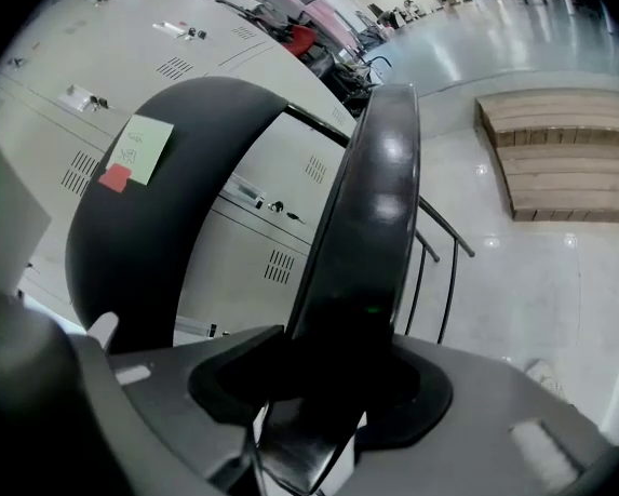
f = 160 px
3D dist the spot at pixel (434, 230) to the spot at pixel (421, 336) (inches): 18.7
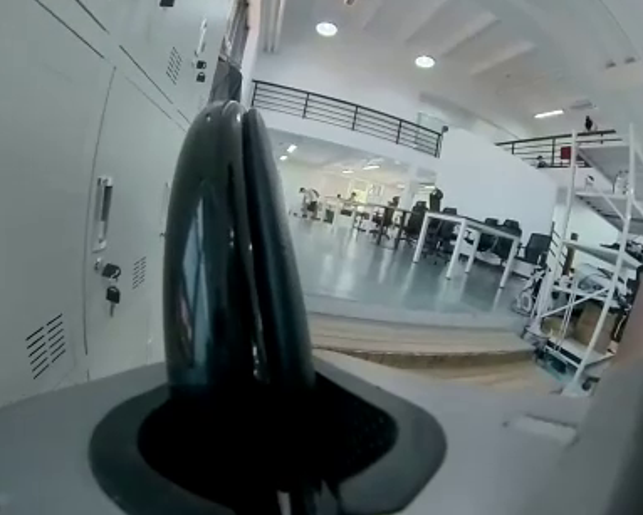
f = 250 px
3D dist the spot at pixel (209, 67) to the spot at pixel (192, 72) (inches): 6.8
